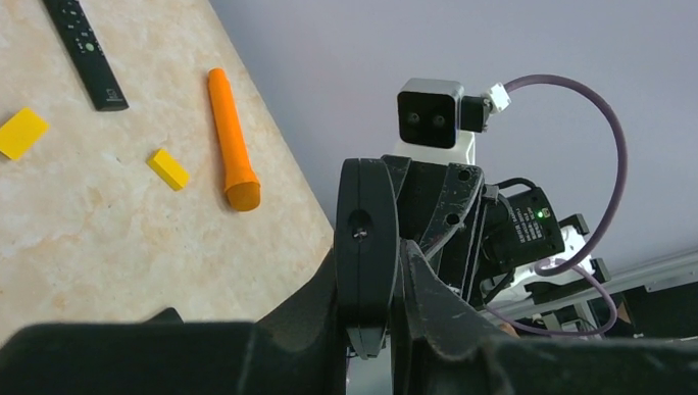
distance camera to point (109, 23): 22 in
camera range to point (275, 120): 36 in
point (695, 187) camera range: 29 in
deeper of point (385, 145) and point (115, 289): Point (385, 145)
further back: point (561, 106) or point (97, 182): Point (561, 106)
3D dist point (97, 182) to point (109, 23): 9 in
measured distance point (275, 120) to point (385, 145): 9 in
